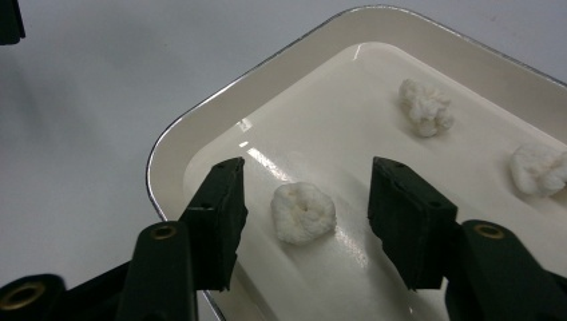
Using depth, how far is pixel (183, 159) from the tray at pixel (201, 114)? A rough figure will do.
=> 22 mm
Which is the closer of the two, pixel (223, 134) or pixel (135, 28)?
(A) pixel (223, 134)
(B) pixel (135, 28)
=> A
Find the depth of the tray at pixel (201, 114).
(A) 400 mm
(B) 693 mm
(C) 133 mm
(D) 230 mm
=> C
Is it more than 80 mm from the camera to pixel (14, 19)?
(A) Yes
(B) No
=> A
Which object, pixel (183, 159) or pixel (44, 106), has more distance to the camera?
(A) pixel (183, 159)
(B) pixel (44, 106)
=> B
Which one is less deep in the scene, pixel (522, 165) or pixel (257, 115)?
(A) pixel (257, 115)
(B) pixel (522, 165)
=> B
Length of the straight line joining pixel (522, 165) and pixel (44, 106)?
(A) 245 mm
(B) 41 mm
(C) 75 mm
(D) 136 mm
=> A
Report the point-to-point distance between pixel (135, 28) and pixel (223, 134).
(A) 249 mm
(B) 63 mm
(C) 126 mm
=> C
